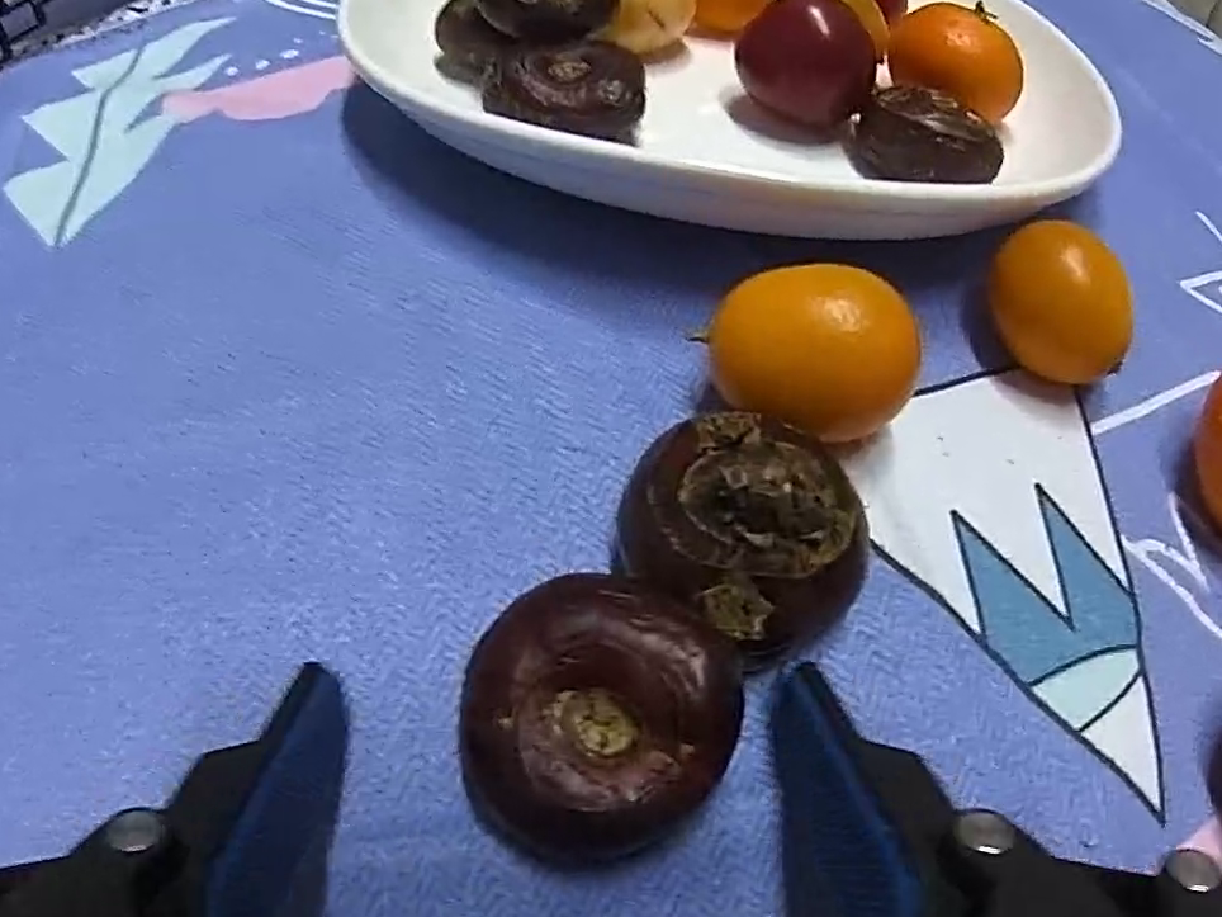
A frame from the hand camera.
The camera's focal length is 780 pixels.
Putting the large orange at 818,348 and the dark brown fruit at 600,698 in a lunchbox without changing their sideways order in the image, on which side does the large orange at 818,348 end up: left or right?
right

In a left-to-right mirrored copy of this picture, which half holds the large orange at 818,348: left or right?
left

